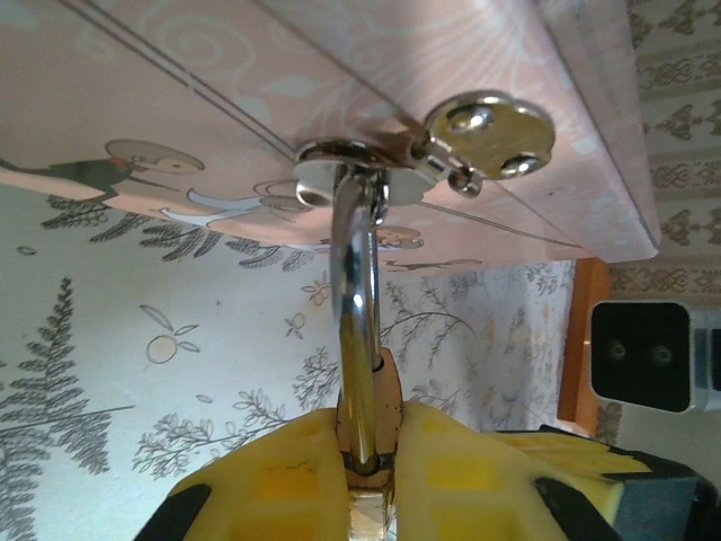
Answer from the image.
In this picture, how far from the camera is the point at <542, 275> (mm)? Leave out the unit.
404
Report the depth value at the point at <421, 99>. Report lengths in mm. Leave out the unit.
55
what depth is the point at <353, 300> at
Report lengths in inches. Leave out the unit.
3
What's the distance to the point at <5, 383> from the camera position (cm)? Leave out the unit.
9
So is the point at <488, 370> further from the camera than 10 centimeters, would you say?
Yes
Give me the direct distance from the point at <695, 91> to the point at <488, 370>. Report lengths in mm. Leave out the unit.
540
